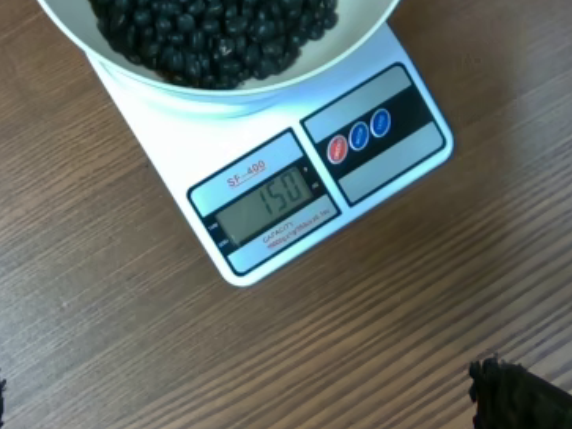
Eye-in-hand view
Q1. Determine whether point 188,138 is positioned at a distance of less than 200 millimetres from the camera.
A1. nope

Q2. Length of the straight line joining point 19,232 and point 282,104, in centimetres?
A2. 16.4 centimetres

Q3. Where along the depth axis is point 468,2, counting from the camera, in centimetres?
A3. 32.0 centimetres

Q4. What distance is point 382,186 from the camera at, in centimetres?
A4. 29.0 centimetres

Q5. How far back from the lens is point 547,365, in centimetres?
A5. 31.4 centimetres

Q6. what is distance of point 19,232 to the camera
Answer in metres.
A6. 0.278 metres

